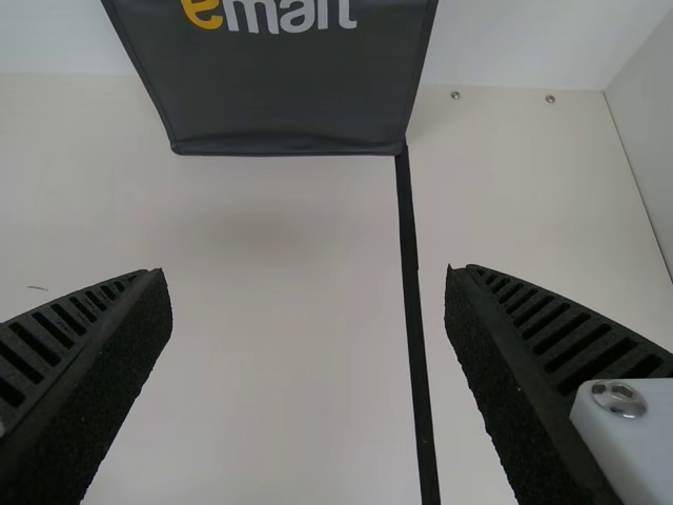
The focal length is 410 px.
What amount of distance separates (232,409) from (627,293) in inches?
17.88

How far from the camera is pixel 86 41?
534 mm

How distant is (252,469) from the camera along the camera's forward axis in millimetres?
379

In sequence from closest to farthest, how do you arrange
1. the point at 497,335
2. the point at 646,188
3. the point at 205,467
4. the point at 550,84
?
the point at 497,335, the point at 205,467, the point at 646,188, the point at 550,84

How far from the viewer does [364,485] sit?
1.239ft

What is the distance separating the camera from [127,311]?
9.2 cm

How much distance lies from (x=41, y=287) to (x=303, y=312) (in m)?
0.288

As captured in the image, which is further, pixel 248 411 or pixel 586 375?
pixel 248 411

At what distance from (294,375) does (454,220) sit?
26.1 cm

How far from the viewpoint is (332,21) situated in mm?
358

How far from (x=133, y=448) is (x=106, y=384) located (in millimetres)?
370

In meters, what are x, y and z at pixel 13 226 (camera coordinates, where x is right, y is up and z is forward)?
(-0.379, 0.030, 0.477)

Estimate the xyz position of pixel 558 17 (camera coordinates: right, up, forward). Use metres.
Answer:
(0.273, 0.289, 0.503)

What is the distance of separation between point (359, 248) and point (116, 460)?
319 millimetres

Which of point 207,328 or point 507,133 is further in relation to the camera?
point 507,133

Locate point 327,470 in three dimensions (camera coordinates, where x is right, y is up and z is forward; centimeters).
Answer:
(-0.9, -20.3, 38.2)

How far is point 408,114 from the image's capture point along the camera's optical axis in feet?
1.573

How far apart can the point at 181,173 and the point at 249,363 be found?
0.256 m

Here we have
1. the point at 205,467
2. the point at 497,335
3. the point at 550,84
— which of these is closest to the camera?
the point at 497,335

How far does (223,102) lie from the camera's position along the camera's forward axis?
0.450 meters

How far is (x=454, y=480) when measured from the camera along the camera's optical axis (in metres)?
0.382

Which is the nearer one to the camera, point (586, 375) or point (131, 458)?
point (586, 375)

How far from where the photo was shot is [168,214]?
0.491 meters
